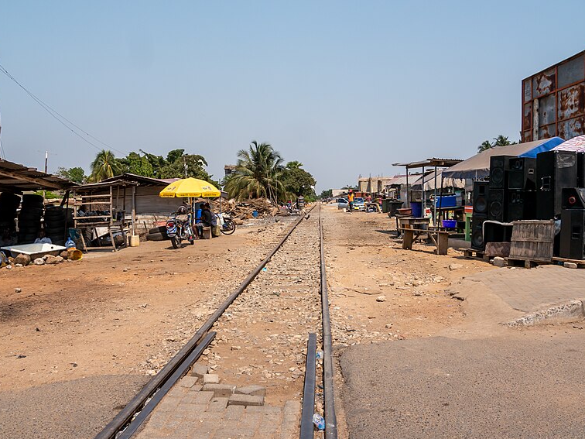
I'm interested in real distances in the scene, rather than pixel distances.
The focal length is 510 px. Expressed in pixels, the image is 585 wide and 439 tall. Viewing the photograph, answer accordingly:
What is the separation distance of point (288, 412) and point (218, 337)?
2375mm

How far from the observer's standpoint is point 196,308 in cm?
769

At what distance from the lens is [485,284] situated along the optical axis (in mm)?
8382

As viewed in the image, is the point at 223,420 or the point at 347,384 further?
the point at 347,384

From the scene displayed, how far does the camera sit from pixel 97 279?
35.1ft

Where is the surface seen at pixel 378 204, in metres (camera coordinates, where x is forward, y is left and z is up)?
(51.08, -8.57, 1.46)

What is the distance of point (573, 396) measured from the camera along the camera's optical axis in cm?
407

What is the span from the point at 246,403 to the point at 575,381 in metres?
2.78

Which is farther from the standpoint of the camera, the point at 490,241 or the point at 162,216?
the point at 162,216

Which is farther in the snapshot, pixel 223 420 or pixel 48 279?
pixel 48 279

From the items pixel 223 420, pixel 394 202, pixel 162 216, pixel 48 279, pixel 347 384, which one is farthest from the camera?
pixel 394 202

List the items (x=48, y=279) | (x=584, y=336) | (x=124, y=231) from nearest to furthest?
(x=584, y=336)
(x=48, y=279)
(x=124, y=231)

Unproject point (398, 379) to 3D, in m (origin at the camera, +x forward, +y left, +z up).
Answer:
(4.55, -0.93, -1.42)

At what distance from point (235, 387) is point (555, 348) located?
331cm

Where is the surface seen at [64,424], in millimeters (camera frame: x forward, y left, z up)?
(3698, 1653, -1487)

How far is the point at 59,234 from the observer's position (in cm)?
1605

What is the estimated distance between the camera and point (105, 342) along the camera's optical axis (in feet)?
19.5

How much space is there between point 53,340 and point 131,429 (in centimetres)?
305

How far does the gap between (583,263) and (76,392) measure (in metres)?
8.91

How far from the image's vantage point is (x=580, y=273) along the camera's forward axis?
29.0 feet

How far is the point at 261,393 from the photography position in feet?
14.3

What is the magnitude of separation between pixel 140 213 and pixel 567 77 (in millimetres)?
17704

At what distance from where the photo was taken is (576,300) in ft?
21.2
